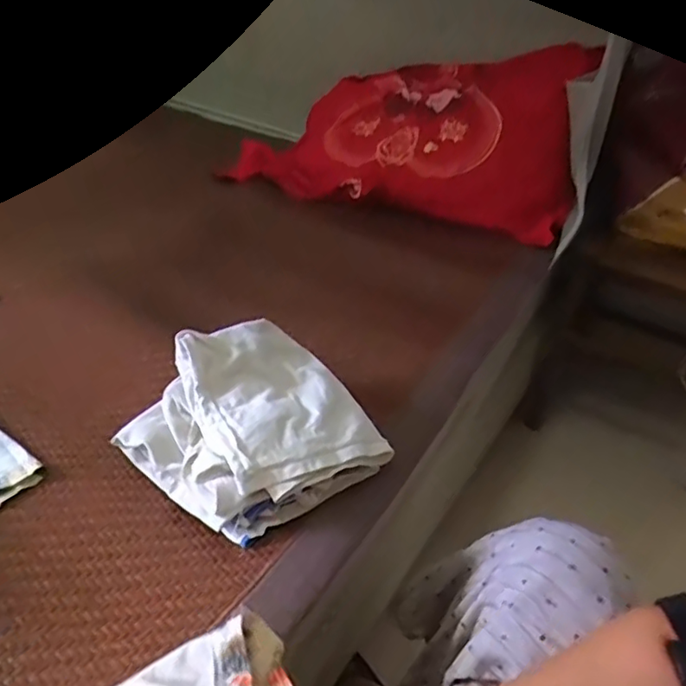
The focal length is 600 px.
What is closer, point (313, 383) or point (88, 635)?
point (88, 635)

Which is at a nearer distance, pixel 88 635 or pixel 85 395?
pixel 88 635

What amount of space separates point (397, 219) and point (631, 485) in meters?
0.724

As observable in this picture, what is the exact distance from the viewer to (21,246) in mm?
1543

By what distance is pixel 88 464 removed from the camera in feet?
1.799

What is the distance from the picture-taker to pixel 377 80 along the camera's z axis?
1215mm

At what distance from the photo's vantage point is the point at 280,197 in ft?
3.911

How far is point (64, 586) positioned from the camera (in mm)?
446

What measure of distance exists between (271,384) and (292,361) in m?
0.038

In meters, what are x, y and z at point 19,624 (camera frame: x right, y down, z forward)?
(-0.227, 0.197, 0.416)

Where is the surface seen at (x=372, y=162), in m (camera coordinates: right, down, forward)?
(0.054, -0.335, 1.105)

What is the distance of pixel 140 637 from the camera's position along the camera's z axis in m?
0.410

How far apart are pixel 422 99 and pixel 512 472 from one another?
2.443ft

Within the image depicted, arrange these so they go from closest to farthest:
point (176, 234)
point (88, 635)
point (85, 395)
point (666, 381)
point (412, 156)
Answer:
point (88, 635), point (85, 395), point (412, 156), point (666, 381), point (176, 234)

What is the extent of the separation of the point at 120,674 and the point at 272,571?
4.82 inches

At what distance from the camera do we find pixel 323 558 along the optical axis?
1.578 ft

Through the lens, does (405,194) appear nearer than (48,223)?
Yes

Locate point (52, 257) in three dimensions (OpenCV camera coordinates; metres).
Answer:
(-0.746, -0.220, 1.526)

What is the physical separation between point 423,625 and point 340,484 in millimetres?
211

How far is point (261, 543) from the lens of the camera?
49.0 cm

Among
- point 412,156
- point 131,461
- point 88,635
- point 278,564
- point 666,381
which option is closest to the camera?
point 88,635

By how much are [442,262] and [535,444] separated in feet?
1.566

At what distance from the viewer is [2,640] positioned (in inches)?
15.92
